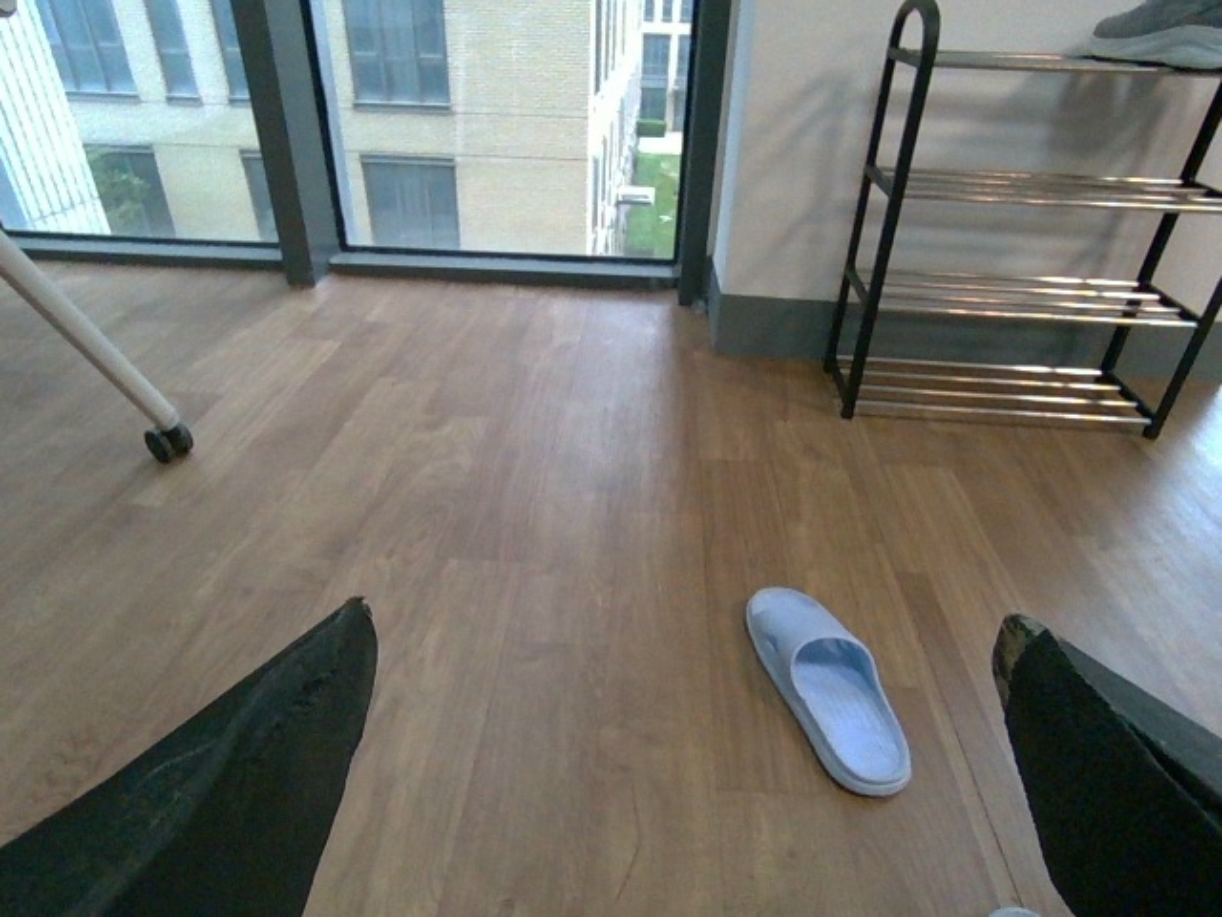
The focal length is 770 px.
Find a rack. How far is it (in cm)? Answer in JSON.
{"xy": [1075, 396], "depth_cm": 126.4}
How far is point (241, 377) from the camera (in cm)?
134.4
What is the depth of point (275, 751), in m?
0.076
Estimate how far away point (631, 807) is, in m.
0.629
